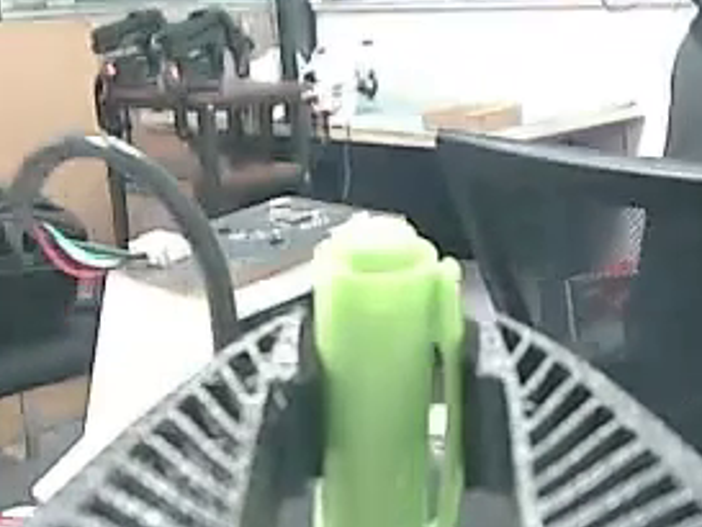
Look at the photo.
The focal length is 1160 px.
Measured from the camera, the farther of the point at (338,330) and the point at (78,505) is the point at (338,330).
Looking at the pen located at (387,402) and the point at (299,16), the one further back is the point at (299,16).
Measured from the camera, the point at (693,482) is 9.8 centimeters away.
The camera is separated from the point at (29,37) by 239.8 centimeters.
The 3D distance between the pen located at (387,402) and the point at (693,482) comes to 4.0 centimeters.
